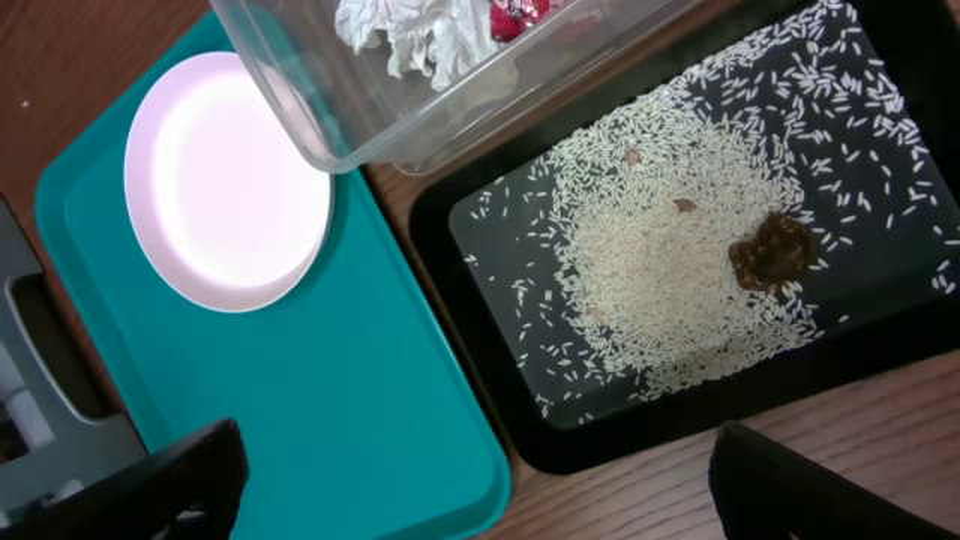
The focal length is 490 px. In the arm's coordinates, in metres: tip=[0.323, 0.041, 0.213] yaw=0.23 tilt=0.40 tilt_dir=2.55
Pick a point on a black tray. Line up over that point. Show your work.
Black tray: at (911, 35)
Spot straight below the gripper: (574, 278)
Error right in the image ≈ 0.159 m
Error up in the image ≈ 0.129 m
Image right, in the arm's axes = (cos(yaw), sin(yaw)) = (cos(0.23), sin(0.23)) = (0.974, 0.228)
Image up, in the arm's axes = (-sin(yaw), cos(yaw)) = (-0.228, 0.974)
Move = error right × image right + error up × image up = 0.159 × (0.974, 0.228) + 0.129 × (-0.228, 0.974) = (0.125, 0.162) m
Target = tip + move = (0.323, 0.041) + (0.125, 0.162) = (0.448, 0.203) m
Length of the move = √(0.125² + 0.162²) = 0.205 m
Lined up before moving (within 0.02 m)? 0.205 ≥ 0.02, so no
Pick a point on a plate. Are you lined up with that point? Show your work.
Plate: at (228, 194)
Spot straight below the gripper: (574, 278)
Error right in the image ≈ -0.261 m
Error up in the image ≈ 0.050 m
Image right, in the arm's axes = (cos(yaw), sin(yaw)) = (cos(0.23), sin(0.23)) = (0.974, 0.228)
Image up, in the arm's axes = (-sin(yaw), cos(yaw)) = (-0.228, 0.974)
Move = error right × image right + error up × image up = -0.261 × (0.974, 0.228) + 0.050 × (-0.228, 0.974) = (-0.266, -0.011) m
Target = tip + move = (0.323, 0.041) + (-0.266, -0.011) = (0.057, 0.030) m
Length of the move = √((-0.266)² + (-0.011)²) = 0.266 m
Lined up (within 0.02 m)? 0.266 ≥ 0.02, so no
